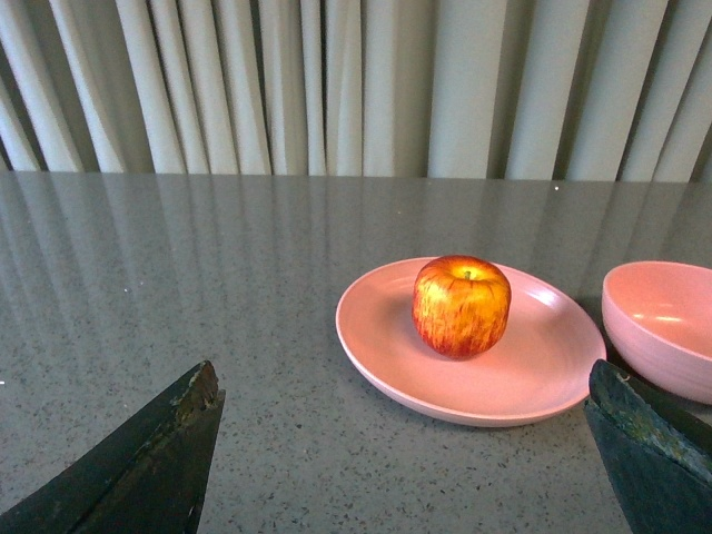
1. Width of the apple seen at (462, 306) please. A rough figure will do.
7 cm.
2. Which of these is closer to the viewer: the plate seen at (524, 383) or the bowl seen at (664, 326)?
The plate.
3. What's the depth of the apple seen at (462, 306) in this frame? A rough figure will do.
29 cm.
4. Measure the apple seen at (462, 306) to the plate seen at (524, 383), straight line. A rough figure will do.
7 cm.
